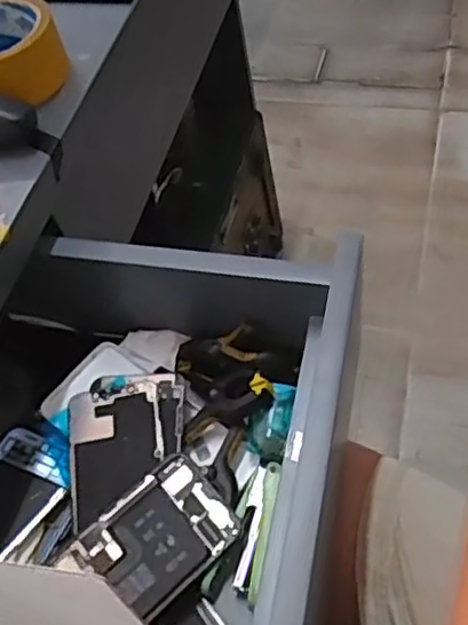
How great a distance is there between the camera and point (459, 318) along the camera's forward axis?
1195 mm

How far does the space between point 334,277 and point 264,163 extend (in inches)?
26.70

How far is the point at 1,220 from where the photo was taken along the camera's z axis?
46.9cm

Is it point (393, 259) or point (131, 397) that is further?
point (393, 259)

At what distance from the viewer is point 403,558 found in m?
0.493

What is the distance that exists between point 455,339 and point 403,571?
744mm

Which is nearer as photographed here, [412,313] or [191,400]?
[191,400]

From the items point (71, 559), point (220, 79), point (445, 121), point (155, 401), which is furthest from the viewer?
point (445, 121)

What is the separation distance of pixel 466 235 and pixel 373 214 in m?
0.187

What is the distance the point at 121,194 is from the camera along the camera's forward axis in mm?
955

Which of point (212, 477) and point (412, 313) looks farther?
point (412, 313)

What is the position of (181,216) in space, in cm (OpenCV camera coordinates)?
(-7.5, -13.9, 98.6)

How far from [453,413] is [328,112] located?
0.792 m

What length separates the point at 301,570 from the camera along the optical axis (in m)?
0.420

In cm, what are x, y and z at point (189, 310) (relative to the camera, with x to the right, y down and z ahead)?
(-3.4, -0.2, 54.4)

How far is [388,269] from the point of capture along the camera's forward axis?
1.266 meters

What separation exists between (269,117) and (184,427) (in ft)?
3.806

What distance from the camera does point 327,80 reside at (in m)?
1.644

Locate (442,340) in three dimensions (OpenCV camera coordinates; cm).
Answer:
(36.5, 4.9, 117.4)

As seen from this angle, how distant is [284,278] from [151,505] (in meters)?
0.178

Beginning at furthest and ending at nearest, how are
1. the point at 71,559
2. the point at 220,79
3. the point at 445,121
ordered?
the point at 445,121 → the point at 220,79 → the point at 71,559

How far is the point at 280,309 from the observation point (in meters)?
0.507

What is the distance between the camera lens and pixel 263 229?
1.120m
